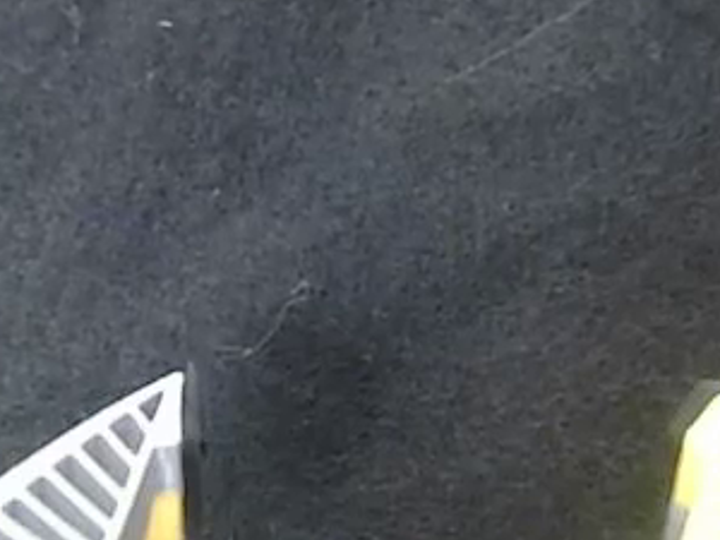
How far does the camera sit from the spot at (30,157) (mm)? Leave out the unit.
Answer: 139
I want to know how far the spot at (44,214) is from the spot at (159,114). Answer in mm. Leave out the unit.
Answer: 20
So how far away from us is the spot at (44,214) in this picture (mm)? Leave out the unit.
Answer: 139
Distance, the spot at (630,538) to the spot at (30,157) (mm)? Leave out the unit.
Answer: 93
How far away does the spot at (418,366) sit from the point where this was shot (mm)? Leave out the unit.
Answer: 143
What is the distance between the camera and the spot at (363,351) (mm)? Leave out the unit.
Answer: 143
